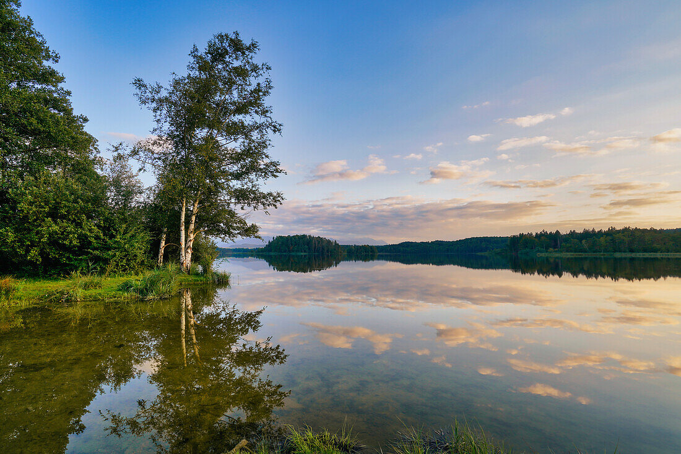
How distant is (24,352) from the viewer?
6.14 metres

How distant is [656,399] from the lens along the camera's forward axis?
14.8 feet

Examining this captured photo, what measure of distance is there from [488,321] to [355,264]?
144ft

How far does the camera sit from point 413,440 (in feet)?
11.0

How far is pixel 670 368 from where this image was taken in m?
5.73

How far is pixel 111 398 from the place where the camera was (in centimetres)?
449

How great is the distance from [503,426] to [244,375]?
4.33m

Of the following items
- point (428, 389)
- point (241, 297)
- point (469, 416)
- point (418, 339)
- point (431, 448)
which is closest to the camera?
point (431, 448)

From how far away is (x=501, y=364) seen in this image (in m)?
5.91

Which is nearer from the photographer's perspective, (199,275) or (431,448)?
(431,448)

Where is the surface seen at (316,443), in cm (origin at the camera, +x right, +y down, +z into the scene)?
(-28, 250, 316)

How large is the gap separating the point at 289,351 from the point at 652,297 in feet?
59.5

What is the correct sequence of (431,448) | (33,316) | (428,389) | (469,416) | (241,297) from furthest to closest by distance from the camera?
(241,297) → (33,316) → (428,389) → (469,416) → (431,448)

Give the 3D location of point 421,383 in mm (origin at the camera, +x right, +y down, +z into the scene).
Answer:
(1492, 2888, 5055)

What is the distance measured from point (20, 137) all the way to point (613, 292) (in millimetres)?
37154

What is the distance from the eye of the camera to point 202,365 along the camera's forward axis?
18.3ft

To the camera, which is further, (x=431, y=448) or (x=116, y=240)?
(x=116, y=240)

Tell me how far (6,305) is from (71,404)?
1056 cm

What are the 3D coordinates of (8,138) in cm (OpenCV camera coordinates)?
(-2060, -552, 1700)

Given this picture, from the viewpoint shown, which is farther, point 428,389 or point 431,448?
point 428,389

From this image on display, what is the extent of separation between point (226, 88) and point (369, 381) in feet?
70.3

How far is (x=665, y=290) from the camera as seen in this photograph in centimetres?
1605

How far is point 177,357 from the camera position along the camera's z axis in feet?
19.7
